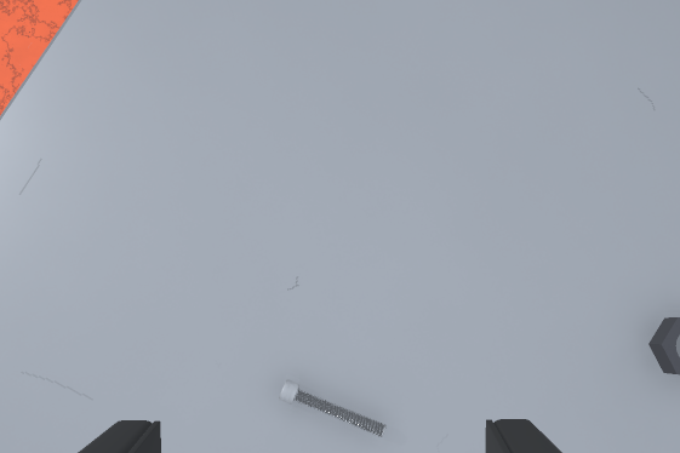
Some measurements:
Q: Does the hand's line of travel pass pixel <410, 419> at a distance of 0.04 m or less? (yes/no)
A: Yes.
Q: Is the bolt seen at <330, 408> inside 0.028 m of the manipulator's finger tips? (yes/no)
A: No.
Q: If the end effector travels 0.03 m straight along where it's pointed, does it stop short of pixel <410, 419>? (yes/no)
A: Yes.
